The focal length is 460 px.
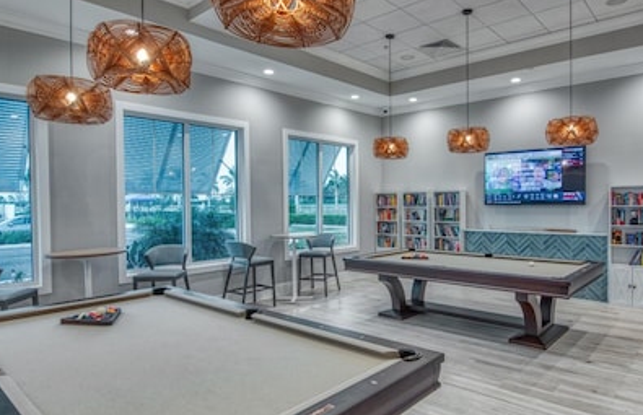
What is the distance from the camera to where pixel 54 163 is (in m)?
5.02

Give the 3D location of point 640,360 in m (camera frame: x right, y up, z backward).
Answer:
(2.81, -1.34, -3.69)

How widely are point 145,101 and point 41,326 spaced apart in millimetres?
3765

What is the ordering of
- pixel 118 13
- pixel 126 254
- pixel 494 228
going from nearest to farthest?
pixel 118 13
pixel 126 254
pixel 494 228

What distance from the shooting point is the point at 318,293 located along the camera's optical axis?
22.2ft

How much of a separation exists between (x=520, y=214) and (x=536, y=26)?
2.86 metres

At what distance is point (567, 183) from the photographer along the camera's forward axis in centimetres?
646

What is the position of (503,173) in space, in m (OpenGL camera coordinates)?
(2.98, 0.55, -7.18)

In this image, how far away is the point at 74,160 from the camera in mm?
5151

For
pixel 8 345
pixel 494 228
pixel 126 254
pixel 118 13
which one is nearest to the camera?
pixel 8 345

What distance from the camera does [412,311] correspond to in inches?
211

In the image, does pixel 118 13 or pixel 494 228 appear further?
pixel 494 228

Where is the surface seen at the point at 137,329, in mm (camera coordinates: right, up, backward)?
(-905, -617, -2356)

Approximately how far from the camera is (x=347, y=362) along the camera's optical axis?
173 cm

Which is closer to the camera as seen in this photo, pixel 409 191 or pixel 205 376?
pixel 205 376

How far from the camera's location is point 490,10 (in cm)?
518

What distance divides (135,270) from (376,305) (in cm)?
301

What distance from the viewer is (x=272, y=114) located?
7.13 m

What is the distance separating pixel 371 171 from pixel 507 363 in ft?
18.2

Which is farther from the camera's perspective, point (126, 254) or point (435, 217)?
point (435, 217)

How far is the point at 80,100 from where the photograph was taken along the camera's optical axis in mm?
3680

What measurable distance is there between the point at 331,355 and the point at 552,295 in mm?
2627

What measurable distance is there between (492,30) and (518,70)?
888mm
